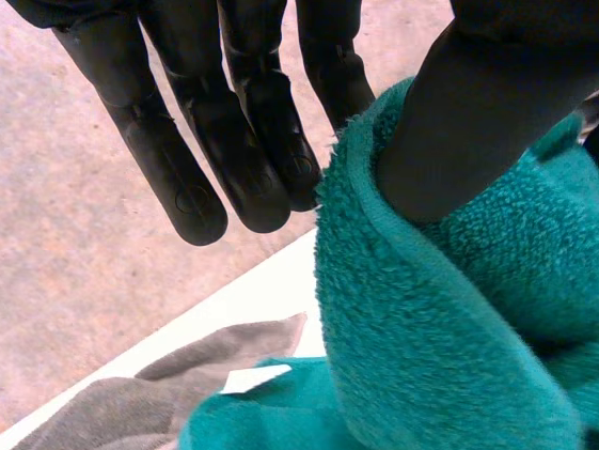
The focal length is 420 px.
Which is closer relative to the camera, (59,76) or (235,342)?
(235,342)

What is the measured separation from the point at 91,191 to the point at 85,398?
34.8 cm

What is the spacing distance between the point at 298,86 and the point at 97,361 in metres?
0.562

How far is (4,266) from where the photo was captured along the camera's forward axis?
0.602 m

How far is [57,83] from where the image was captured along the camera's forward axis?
1.995 ft

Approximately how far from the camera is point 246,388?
310 millimetres

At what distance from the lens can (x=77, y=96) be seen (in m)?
0.619

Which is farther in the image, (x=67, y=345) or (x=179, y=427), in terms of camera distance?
(x=67, y=345)

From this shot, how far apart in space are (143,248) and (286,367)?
42.4cm

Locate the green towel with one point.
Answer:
(452, 330)

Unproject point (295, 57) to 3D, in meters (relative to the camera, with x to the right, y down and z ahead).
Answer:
(-0.007, -0.290, 0.733)

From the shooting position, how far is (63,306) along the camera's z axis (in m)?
0.634

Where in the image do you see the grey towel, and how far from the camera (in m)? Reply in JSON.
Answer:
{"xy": [89, 435], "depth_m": 0.354}

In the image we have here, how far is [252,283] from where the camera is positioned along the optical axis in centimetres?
65.9

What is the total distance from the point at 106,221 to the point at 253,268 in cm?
24.4

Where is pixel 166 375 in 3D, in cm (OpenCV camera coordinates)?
(-14.1, 16.0, 44.3)

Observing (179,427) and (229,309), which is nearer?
(179,427)

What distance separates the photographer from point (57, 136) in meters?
0.613

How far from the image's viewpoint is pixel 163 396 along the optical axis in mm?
384
